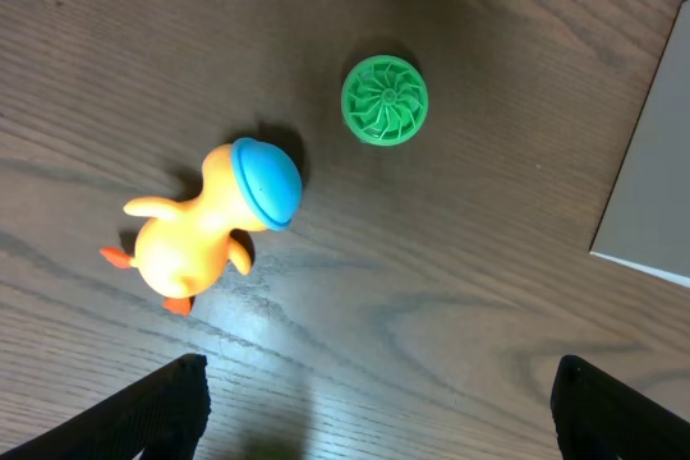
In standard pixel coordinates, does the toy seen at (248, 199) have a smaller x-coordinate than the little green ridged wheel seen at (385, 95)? yes
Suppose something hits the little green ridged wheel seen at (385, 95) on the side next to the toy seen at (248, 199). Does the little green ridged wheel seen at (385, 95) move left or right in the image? right
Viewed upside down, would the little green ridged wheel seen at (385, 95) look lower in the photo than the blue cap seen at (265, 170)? yes
